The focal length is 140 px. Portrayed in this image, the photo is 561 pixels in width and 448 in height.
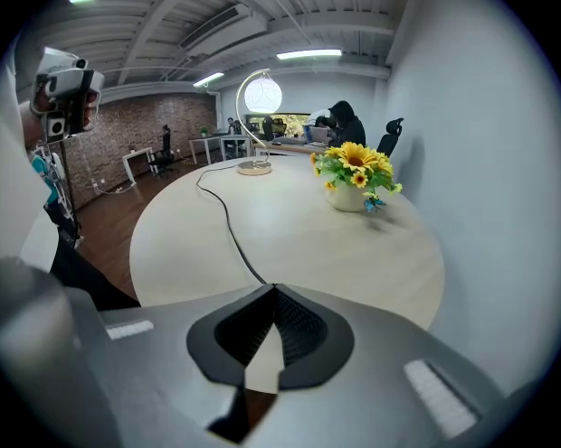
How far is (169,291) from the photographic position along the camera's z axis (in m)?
0.161

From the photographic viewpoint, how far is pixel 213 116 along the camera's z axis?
404.2 centimetres

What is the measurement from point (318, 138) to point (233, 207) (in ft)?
5.790

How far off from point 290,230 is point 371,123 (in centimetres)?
382.5

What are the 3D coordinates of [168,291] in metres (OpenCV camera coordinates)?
(-0.169, 0.104, 0.161)

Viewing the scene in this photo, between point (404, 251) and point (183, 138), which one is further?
point (183, 138)

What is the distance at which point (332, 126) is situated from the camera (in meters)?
1.976

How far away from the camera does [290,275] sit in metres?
0.203

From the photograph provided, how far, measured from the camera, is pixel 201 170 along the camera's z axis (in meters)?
0.592

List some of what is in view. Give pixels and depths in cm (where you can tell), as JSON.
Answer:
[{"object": "lit lamp", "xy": [265, 95], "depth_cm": 34.5}, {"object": "cord", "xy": [225, 216]}]

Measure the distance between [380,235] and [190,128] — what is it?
19.101ft

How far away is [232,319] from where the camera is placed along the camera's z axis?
0.209 ft

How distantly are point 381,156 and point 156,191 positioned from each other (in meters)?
3.306

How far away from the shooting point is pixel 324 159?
1.113ft

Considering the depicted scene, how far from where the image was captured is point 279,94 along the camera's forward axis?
0.362 m

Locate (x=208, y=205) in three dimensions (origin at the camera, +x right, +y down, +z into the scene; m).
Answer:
(-0.199, -0.050, 0.348)

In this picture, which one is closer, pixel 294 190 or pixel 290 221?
pixel 290 221

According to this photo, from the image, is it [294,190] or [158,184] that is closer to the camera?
[294,190]
